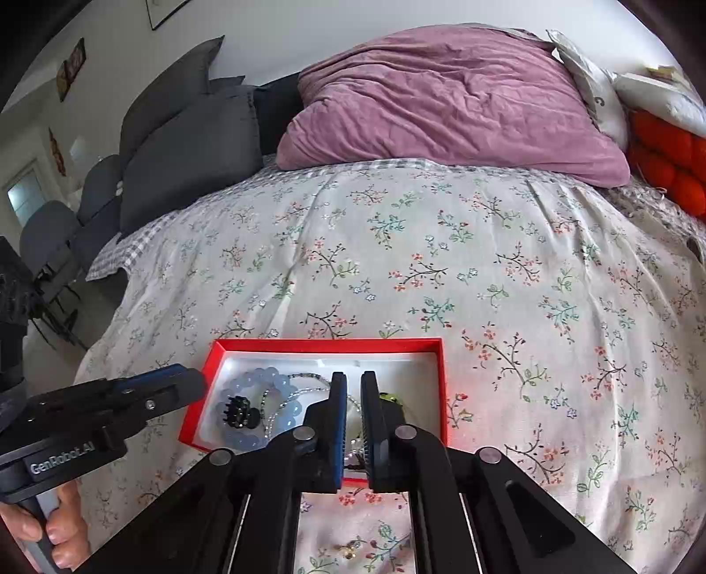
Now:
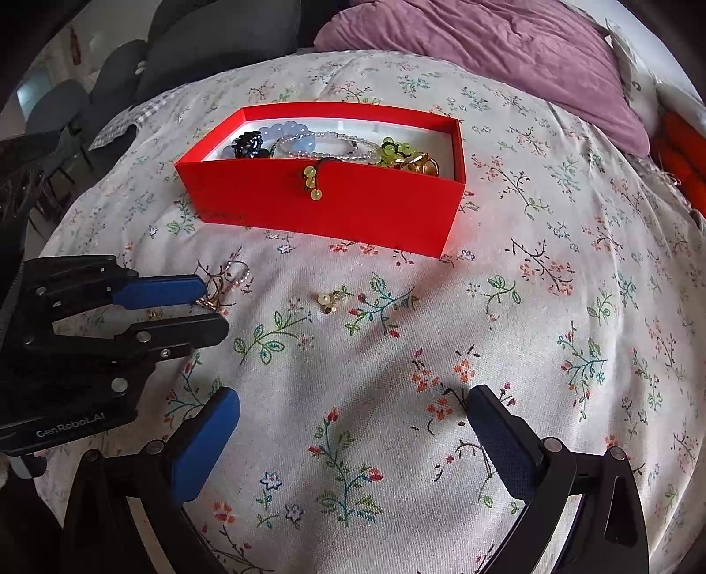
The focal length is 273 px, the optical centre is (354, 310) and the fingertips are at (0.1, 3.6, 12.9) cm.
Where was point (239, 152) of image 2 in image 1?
[232, 425]
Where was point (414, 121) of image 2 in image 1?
[394, 348]
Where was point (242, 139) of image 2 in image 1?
[231, 412]
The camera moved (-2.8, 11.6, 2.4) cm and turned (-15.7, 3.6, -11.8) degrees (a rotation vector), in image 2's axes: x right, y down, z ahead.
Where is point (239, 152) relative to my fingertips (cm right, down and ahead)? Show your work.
Match in image 1: (232, 425)
Lens distortion: too large to triangulate
Depth ~ 14.5 cm
Right of the camera ~ -7.5 cm
Down from the camera ~ -10.3 cm
Offset = (right, down, depth) - fingertips = (-7.5, -10.3, 14.5) - (0.1, 3.6, 12.9) = (-7.6, -13.9, 1.6) cm
Between the fingers? no
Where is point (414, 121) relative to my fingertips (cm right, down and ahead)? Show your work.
Match in image 1: (394, 348)
Lens distortion: too large to triangulate
Depth ~ 15.9 cm
Right of the camera ~ 4.3 cm
Down from the camera ~ -13.7 cm
Offset = (right, down, depth) - fingertips = (4.3, -13.7, 15.9) - (0.1, 3.6, 12.9) = (4.2, -17.3, 3.0) cm
Between the fingers? no
